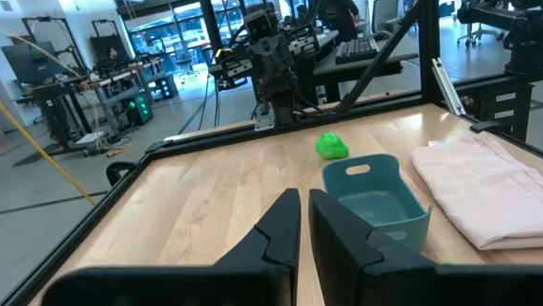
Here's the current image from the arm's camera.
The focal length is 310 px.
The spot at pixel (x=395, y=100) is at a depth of 768 mm.
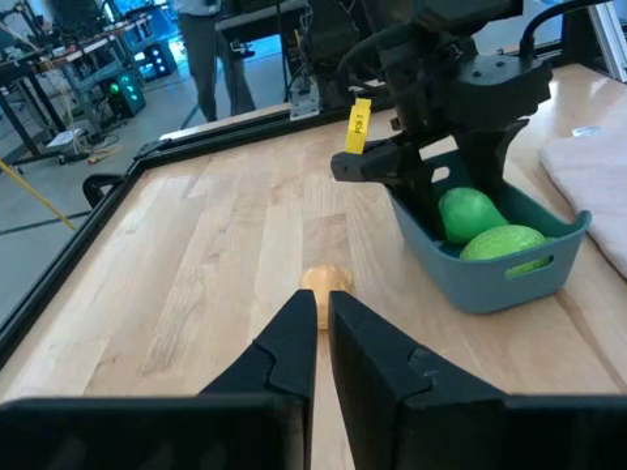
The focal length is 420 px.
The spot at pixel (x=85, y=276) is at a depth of 497 mm.
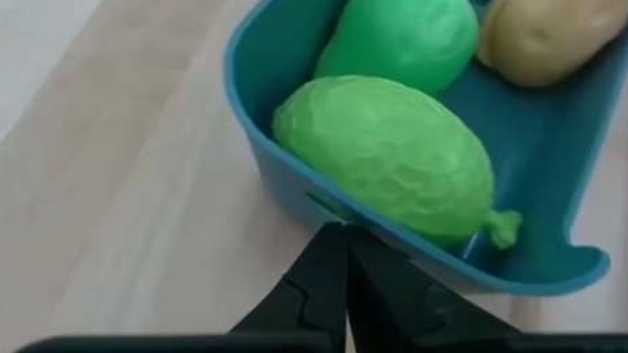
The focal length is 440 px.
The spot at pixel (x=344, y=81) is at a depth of 126 mm.
